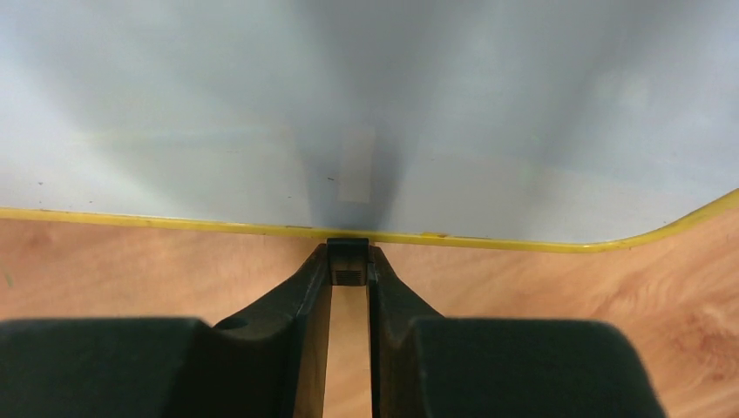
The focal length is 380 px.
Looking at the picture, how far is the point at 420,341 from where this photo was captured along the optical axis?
3.5cm

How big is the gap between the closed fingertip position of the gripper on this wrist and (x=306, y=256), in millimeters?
19

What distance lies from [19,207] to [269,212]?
0.317 ft

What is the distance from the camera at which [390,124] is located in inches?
5.80

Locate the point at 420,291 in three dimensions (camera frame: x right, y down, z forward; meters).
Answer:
(0.023, 0.036, 0.158)

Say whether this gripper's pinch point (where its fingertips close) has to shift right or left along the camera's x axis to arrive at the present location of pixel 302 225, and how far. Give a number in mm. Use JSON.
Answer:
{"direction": "left", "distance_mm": 20}

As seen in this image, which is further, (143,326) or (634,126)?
(634,126)

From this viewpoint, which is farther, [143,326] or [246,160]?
[246,160]

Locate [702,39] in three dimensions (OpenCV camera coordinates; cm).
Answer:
(13.6, -6.8, 15.0)

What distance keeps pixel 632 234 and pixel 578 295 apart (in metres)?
0.035

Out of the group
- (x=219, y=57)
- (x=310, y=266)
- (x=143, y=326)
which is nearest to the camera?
(x=143, y=326)

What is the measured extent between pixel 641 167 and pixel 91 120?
22.1cm

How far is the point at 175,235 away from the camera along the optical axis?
149 millimetres

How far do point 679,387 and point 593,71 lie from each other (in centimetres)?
14.9

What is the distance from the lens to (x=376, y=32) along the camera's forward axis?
0.142m

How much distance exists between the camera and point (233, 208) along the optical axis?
14.9cm

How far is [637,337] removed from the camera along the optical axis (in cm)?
16.7

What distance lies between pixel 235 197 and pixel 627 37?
16.8 centimetres

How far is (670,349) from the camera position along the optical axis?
0.552 feet

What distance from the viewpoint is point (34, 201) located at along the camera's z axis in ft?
0.474

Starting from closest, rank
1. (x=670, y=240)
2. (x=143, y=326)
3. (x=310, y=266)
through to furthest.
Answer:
(x=143, y=326) → (x=310, y=266) → (x=670, y=240)

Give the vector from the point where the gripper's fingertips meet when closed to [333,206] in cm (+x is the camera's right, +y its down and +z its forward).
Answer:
(-0.7, -2.0, 0.2)

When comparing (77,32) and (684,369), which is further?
(684,369)

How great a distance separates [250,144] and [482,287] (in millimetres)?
112

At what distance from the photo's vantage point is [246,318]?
0.253 ft

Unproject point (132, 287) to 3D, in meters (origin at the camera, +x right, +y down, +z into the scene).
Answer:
(-0.095, 0.033, 0.151)

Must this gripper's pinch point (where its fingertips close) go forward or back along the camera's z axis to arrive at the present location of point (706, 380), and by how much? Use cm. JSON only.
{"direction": "forward", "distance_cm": 2.2}
